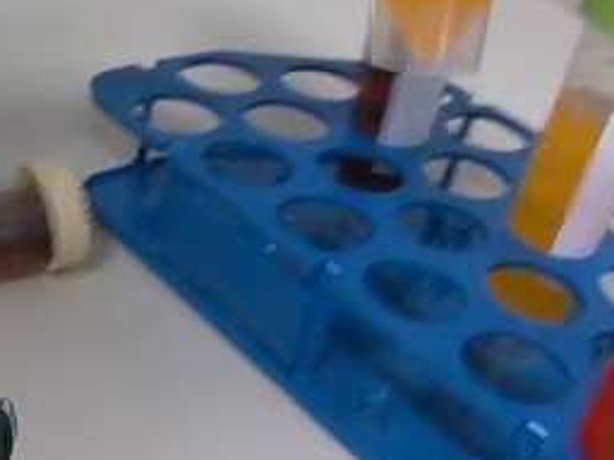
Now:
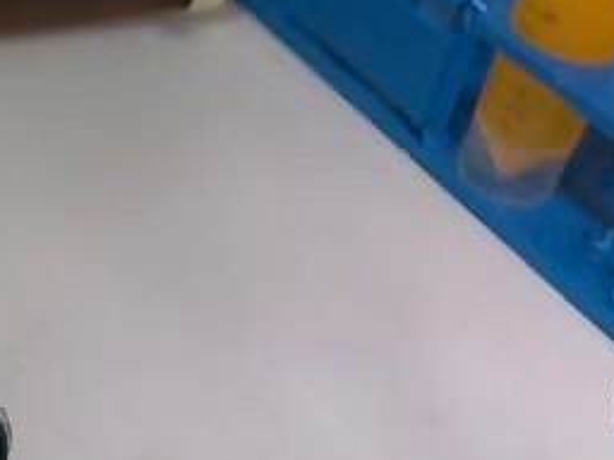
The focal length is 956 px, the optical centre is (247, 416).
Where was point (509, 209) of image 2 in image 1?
[376, 440]
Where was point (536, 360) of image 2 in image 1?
out of view
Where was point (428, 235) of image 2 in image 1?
out of view
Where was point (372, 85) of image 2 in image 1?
[245, 324]
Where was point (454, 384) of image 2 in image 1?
out of view
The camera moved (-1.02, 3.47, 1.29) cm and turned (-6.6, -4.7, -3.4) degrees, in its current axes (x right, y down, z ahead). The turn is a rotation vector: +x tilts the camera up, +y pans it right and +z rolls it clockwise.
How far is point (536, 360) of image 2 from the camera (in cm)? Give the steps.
In image 1: out of view, so can't triangulate
Depth ~ 22.5 cm
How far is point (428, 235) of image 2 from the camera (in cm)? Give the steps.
In image 1: out of view, so can't triangulate
Depth ~ 24.8 cm
